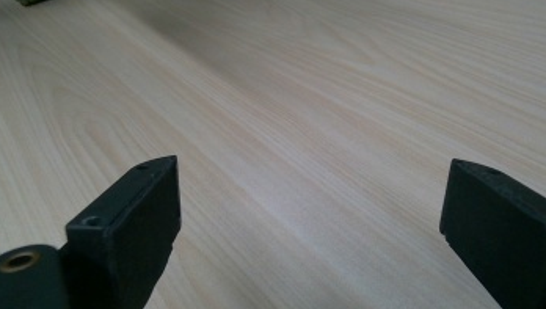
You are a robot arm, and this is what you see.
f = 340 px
> Where along the depth axis is pixel (253, 94), counting from the camera, in meters?
It's 0.219 m away.
> dist pixel (377, 195) to pixel (330, 226), in meters?
About 0.029 m apart.
> Work out how far pixel (50, 88) is from the camera's viewpoint. Answer in meters.
Roughly 0.239 m from the viewpoint.
> How far off is pixel (220, 221) from pixel (225, 49), in meters?
About 0.147 m apart.
> Is pixel (225, 49) or is pixel (220, 221) the farther one from the camera?
Pixel (225, 49) lies farther out.
